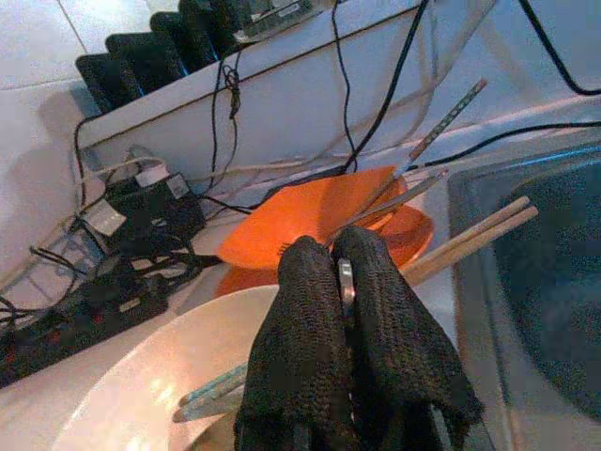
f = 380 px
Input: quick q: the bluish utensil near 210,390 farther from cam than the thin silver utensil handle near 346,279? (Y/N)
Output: Y
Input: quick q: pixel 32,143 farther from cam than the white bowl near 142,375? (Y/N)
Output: Y
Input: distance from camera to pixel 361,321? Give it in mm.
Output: 68
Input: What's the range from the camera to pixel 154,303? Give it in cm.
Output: 43.8
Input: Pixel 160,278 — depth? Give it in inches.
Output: 18.4
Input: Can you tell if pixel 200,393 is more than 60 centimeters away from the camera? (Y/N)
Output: N
